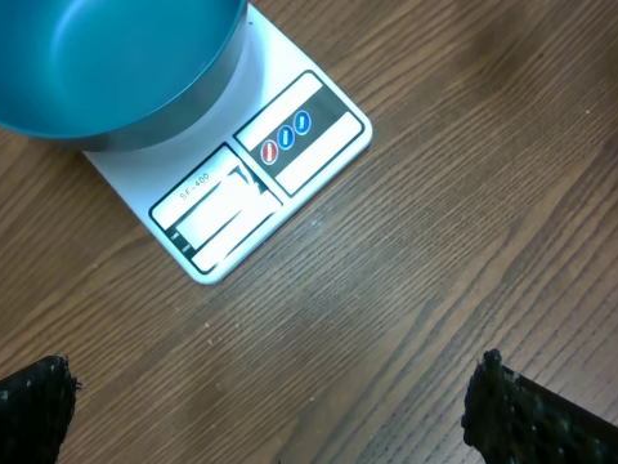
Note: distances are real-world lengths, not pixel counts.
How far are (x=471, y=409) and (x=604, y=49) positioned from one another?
0.305m

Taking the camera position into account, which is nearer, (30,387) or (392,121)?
(30,387)

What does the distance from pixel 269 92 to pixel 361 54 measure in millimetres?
77

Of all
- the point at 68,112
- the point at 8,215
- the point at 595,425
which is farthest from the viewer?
the point at 8,215

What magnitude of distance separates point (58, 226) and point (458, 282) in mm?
271

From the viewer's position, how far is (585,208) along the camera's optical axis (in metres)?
0.277

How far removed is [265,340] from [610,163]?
250 millimetres

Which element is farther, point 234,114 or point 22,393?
point 234,114

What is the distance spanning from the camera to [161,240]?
257 millimetres

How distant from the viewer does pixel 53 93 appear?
0.248 metres

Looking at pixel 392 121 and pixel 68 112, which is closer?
pixel 68 112

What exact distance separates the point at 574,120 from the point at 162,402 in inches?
12.79

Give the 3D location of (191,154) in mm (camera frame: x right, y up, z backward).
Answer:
(-76, 50, -263)

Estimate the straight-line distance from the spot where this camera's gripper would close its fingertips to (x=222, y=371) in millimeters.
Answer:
180

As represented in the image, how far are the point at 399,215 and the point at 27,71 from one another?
0.249m

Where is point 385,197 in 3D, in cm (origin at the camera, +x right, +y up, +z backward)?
(4.9, 2.2, -28.0)

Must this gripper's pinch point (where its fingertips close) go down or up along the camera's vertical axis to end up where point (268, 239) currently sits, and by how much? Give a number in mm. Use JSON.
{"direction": "up", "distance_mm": 29}

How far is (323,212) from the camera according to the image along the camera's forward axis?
0.914 ft

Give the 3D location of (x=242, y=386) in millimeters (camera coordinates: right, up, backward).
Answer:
(-42, -96, -259)

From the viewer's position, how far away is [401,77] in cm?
29.6

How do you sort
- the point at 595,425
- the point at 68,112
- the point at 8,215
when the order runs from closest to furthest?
the point at 595,425, the point at 68,112, the point at 8,215

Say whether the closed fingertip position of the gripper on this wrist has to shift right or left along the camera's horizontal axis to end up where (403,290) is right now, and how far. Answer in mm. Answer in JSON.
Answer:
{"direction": "right", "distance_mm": 67}

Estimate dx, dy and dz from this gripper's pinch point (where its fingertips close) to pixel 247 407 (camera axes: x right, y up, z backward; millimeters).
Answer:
(-30, -75, -161)

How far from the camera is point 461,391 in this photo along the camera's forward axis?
0.258 metres

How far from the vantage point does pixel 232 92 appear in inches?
10.61

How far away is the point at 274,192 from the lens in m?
0.265

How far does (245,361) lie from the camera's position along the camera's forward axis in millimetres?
261
